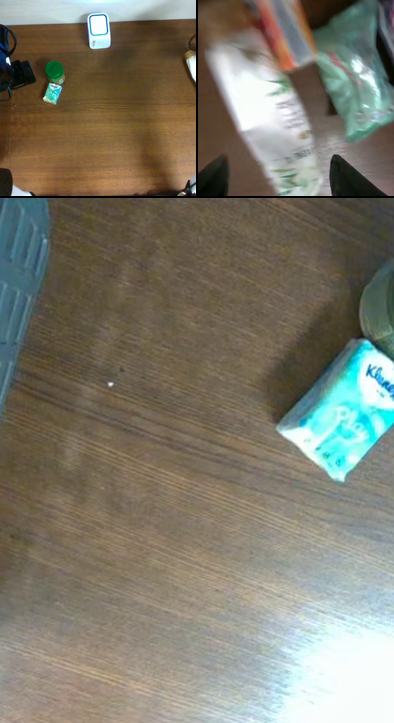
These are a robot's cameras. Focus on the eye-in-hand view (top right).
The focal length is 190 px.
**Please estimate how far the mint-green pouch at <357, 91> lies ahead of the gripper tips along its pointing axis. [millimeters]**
Around 88 millimeters.

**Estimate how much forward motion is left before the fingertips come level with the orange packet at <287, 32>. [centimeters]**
Around 7.4 centimeters.

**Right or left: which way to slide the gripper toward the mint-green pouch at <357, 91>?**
Right.

